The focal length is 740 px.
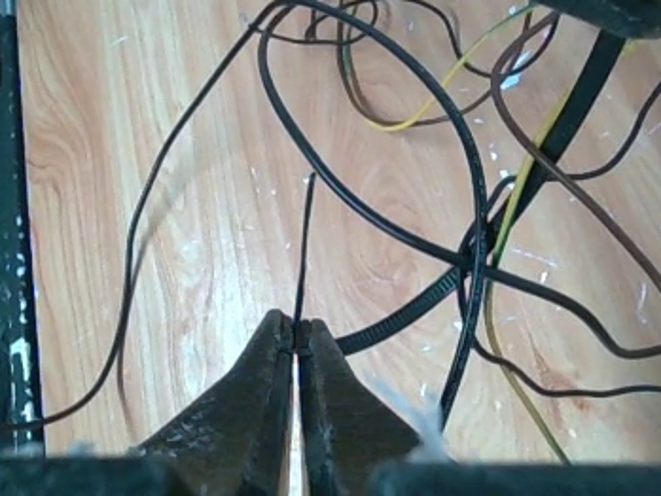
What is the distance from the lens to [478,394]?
245mm

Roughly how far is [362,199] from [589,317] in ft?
0.30

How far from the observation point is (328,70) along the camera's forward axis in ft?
1.01

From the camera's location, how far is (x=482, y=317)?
9.93 inches

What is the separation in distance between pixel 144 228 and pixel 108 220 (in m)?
0.02

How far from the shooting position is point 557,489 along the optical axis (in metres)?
0.03

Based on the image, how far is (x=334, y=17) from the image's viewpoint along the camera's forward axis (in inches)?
12.44

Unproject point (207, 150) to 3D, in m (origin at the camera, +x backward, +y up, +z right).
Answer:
(-0.320, 0.043, -0.054)

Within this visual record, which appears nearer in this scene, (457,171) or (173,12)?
(457,171)

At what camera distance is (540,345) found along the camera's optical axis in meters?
0.24

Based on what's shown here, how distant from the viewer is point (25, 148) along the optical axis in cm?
36.5

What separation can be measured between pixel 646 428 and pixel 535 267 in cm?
6.0

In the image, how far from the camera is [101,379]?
0.990 feet

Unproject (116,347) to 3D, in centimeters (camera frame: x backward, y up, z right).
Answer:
(-30.5, -4.1, -8.9)

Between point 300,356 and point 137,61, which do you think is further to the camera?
point 137,61

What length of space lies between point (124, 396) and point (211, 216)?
82mm

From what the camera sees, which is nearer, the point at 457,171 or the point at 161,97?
the point at 457,171
